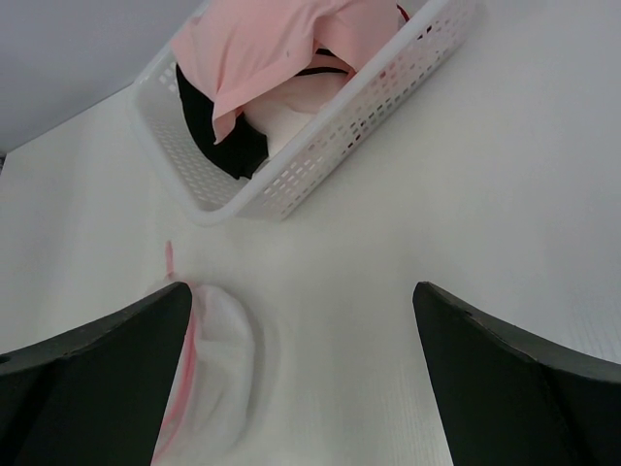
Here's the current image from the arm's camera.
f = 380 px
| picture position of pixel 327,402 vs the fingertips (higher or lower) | lower |
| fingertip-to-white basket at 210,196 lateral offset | 0.089 meters left |
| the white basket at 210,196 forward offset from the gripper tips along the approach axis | 0.175 meters |
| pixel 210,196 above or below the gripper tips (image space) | above |
